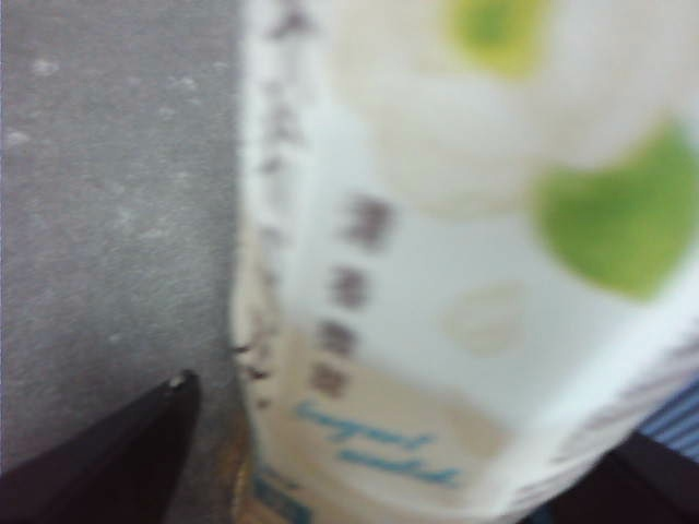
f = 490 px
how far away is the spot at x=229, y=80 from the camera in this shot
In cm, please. about 31.4 centimeters
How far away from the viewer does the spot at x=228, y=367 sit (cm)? about 18.3 centimeters
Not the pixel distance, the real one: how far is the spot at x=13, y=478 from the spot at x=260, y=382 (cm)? about 4.5 centimeters
